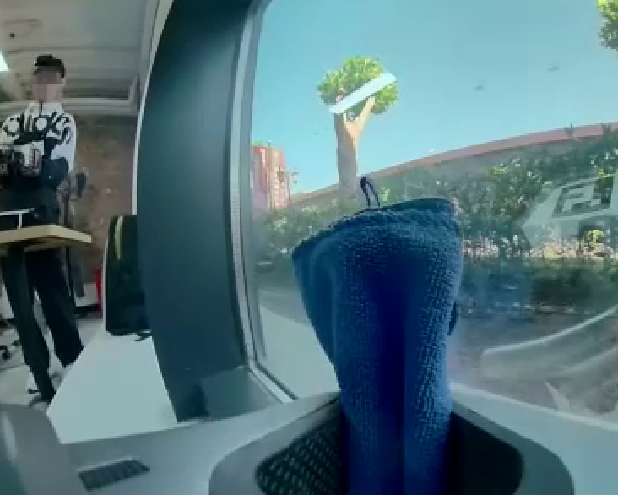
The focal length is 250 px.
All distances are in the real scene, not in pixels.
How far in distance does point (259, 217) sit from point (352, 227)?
0.293 metres

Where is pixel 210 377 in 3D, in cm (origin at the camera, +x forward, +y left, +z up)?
(34.3, 14.7, -17.6)

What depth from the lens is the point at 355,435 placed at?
0.071 meters

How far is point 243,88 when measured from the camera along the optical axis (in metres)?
0.365

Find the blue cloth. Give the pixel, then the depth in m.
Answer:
(384,386), 0.069 m

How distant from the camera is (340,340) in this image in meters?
0.080

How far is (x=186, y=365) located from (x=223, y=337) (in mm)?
63

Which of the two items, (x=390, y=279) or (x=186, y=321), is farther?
(x=186, y=321)

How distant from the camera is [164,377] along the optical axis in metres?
0.314

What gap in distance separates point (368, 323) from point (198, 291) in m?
0.319

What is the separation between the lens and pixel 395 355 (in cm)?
7.0

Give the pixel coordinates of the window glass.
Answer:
(612, 98)

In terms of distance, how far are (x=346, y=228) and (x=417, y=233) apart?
0.97 inches

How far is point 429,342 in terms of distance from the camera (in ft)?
0.214

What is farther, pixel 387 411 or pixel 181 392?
pixel 181 392

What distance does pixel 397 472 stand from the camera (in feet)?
0.210

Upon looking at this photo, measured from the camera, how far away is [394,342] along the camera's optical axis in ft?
0.232

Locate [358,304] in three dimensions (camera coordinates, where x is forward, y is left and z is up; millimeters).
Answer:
(78, -15, -18)
